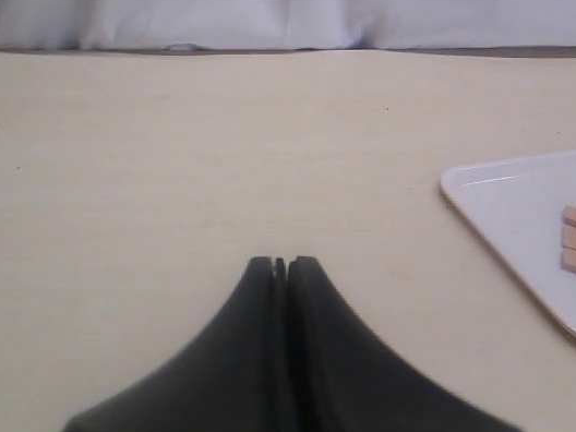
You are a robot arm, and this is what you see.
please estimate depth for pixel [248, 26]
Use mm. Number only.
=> 651
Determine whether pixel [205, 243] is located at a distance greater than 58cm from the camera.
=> no
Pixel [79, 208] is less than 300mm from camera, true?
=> no
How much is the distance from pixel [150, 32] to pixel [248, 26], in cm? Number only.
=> 12.0
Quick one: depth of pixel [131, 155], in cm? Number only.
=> 47.7
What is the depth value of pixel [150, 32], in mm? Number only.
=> 648
